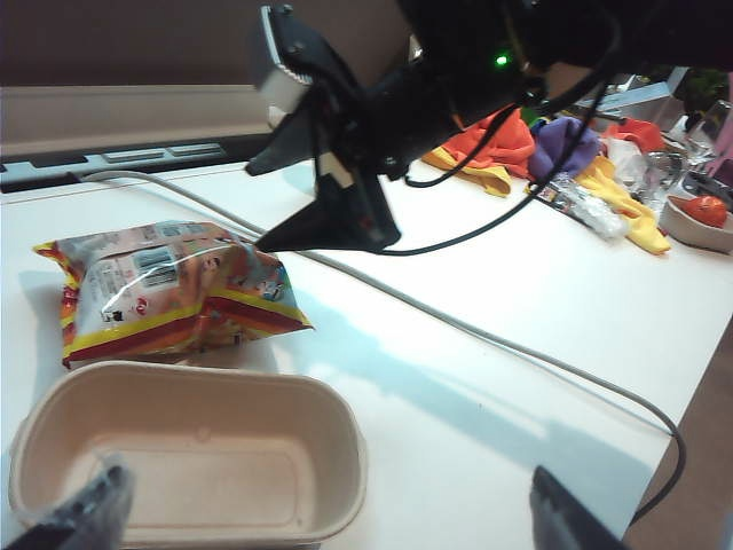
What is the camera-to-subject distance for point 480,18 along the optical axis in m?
0.30

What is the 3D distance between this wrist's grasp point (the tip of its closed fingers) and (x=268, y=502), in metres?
0.27

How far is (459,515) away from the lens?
1.233 ft

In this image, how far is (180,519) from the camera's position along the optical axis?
1.015 ft

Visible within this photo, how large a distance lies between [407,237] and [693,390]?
0.37 meters

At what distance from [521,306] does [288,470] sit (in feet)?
1.18

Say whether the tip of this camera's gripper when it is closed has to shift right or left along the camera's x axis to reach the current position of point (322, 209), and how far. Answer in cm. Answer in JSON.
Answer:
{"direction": "left", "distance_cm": 2.5}

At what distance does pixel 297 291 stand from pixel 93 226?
19.4cm

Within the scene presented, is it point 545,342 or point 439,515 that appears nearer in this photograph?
point 439,515

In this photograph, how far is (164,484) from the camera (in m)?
0.32

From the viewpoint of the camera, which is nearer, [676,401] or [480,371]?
[480,371]

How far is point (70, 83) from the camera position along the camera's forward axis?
1.888ft

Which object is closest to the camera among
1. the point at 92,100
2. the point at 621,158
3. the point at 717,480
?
the point at 92,100

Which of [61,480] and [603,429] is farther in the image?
[603,429]

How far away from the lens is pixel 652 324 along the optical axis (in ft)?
2.24

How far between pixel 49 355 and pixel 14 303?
0.196ft

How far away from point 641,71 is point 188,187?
0.46 metres

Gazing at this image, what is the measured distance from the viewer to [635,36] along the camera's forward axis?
280mm

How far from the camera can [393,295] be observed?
0.55 m

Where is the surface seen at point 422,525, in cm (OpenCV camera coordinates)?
(3.1, 17.1, 36.0)

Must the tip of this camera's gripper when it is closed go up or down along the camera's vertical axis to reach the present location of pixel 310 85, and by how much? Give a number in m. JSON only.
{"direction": "up", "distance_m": 0.145}

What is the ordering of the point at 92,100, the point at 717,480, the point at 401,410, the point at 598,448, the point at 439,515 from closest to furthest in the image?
the point at 439,515 → the point at 401,410 → the point at 598,448 → the point at 92,100 → the point at 717,480

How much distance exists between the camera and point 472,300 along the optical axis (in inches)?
23.17

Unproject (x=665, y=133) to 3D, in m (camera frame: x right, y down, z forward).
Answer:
(0.727, -0.359, 1.313)

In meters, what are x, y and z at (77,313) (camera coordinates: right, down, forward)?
(-0.188, 0.023, 0.329)

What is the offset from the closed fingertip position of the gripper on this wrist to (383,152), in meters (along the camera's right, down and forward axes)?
(0.014, -0.118, 0.241)
